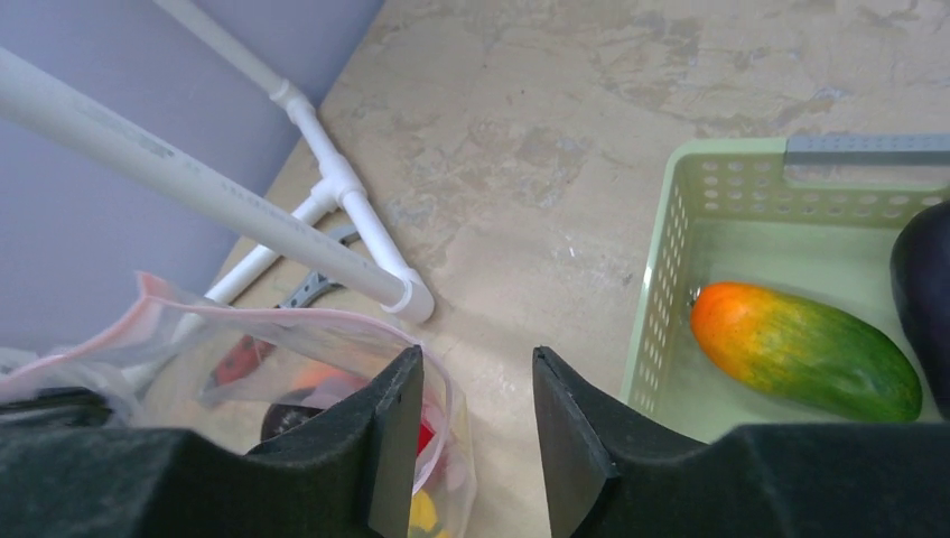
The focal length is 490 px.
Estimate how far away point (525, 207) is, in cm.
44.3
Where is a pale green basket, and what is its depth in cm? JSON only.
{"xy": [756, 226], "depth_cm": 35.0}
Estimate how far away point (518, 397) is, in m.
0.381
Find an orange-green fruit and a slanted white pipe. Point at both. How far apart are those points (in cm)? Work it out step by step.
Orange-green fruit: at (790, 344), depth ≈ 26.6 cm
Slanted white pipe: at (413, 308), depth ≈ 41.1 cm
Difference in the image plane ≈ 22.8 cm
Depth difference = 41.1 - 26.6 = 14.5 cm
Total distance = √(difference in the image plane² + depth difference²) = √(22.8² + 14.5²) = 27.0 cm
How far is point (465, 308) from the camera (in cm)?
43.2
